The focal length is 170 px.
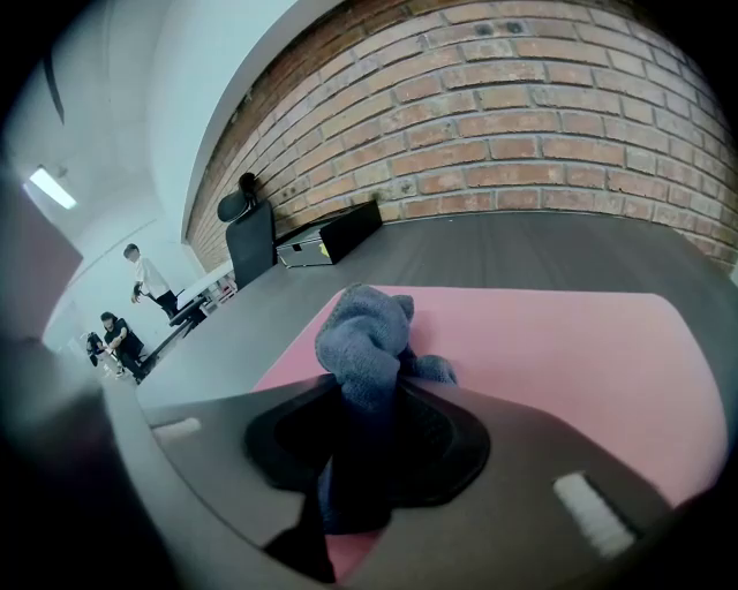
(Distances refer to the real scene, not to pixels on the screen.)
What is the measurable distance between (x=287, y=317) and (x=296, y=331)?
48 mm

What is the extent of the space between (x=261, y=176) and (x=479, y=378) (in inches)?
38.23

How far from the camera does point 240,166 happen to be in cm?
65.0

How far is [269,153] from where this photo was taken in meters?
0.541

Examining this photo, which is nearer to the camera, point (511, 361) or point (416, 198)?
point (511, 361)

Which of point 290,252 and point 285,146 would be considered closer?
point 290,252

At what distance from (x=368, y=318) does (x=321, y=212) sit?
2.035 feet

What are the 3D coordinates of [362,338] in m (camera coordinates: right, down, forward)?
(-0.004, 0.028, 0.099)

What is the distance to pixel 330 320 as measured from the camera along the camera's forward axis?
0.371 ft

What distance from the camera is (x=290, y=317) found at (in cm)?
24.8

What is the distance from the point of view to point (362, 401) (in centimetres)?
7.8

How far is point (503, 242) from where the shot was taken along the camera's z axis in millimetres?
235

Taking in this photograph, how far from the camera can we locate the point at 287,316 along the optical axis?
0.827 feet

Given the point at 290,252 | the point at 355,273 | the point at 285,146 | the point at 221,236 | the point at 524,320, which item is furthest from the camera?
the point at 221,236

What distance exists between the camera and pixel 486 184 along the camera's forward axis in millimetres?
329

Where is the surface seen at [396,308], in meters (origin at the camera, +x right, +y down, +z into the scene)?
(0.018, 0.012, 0.116)

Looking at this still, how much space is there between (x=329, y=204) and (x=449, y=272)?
519 millimetres
